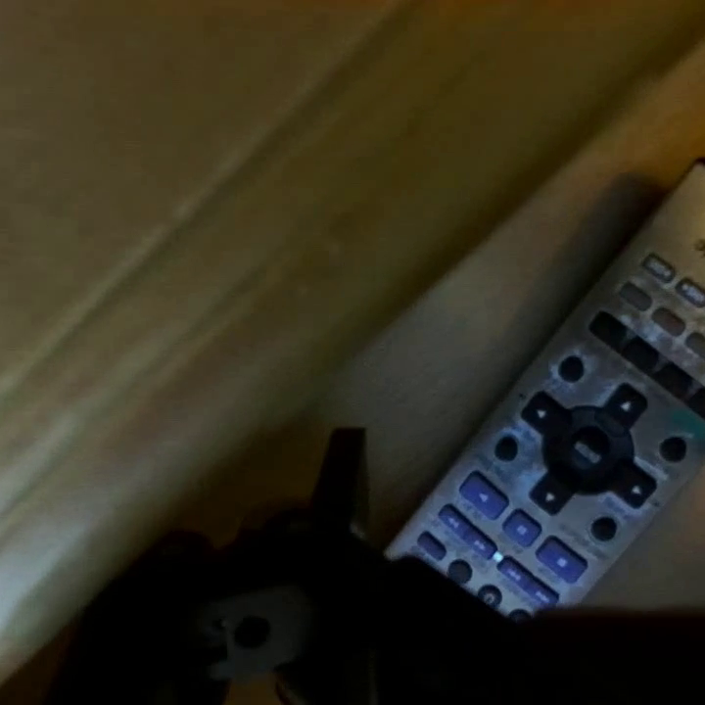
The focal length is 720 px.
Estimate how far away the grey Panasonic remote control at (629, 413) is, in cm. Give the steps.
Actual size ≈ 4.9 cm
Edge pixels: (547, 345), (697, 469)
Size in the image = √((697 - 547)² + (469 - 345)²) = 195 px
Distance = focal length × actual size / size in the image = 720 × 4.9 / 195 = 18.1 cm
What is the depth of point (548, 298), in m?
0.209
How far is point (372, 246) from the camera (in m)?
0.066
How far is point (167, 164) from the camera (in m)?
0.061
